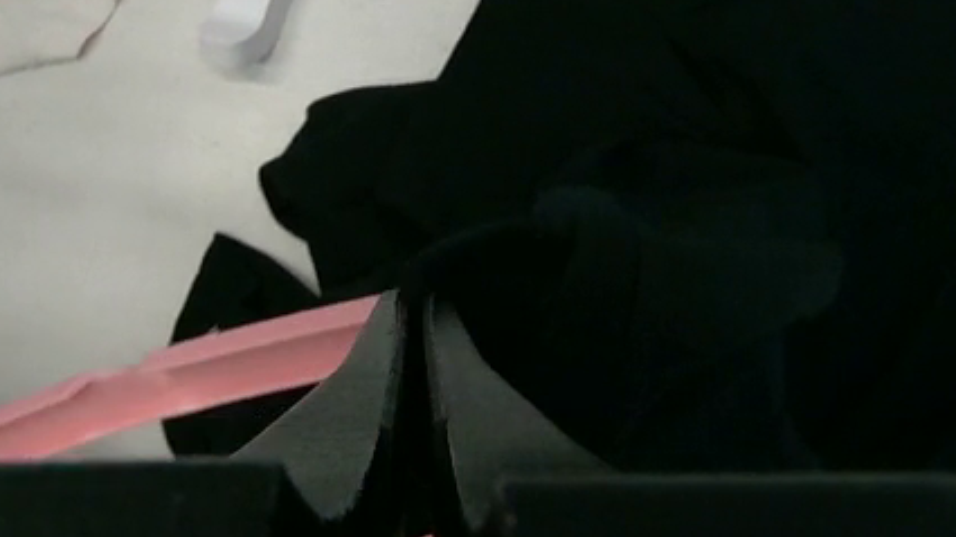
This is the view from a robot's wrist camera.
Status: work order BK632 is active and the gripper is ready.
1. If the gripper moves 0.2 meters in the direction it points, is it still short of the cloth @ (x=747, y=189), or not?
no
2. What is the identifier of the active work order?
The active work order is BK632.
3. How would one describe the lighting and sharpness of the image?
Dim and somewhat blurry
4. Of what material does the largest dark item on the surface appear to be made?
It appears to be made of fabric.
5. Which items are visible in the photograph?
Black cloth, pink strip, white object, gripper jaws, pale surface
